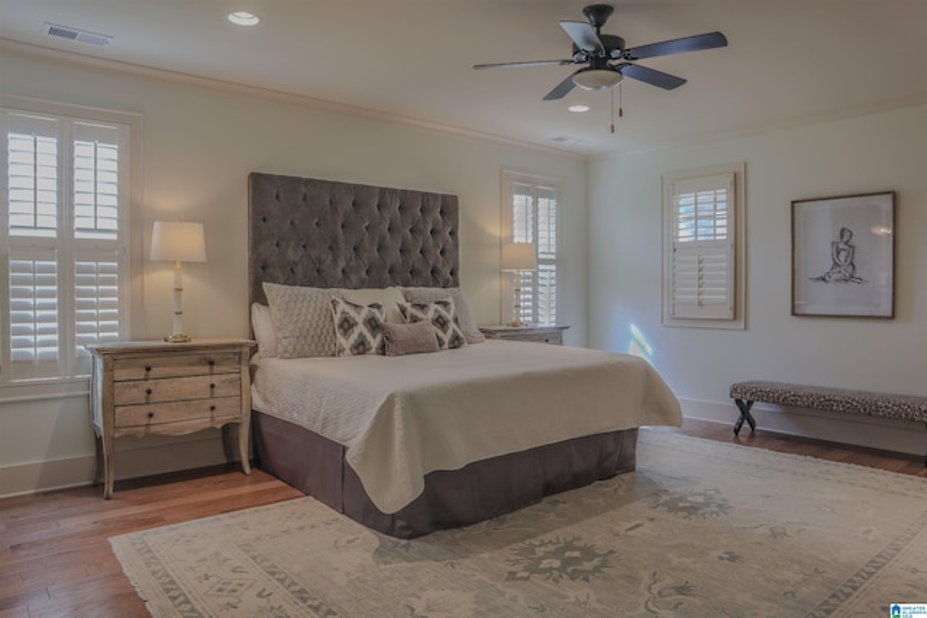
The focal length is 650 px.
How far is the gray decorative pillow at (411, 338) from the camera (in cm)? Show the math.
Opposite edges: (384, 340), (436, 337)
Real span ≈ 34.5 cm
Span in pixels = sqrt((436 - 384)^2 + (340 - 337)^2) = 52 px
Depth = focal length * real span / span in pixels = 650 * 34.5 / 52 = 431.2 cm
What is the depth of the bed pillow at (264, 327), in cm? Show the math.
Opposite edges: (257, 302), (269, 357)
Real span ≈ 36.8 cm
Span in pixels = sqrt((269 - 257)^2 + (357 - 302)^2) = 56 px
Depth = focal length * real span / span in pixels = 650 * 36.8 / 56 = 427.1 cm
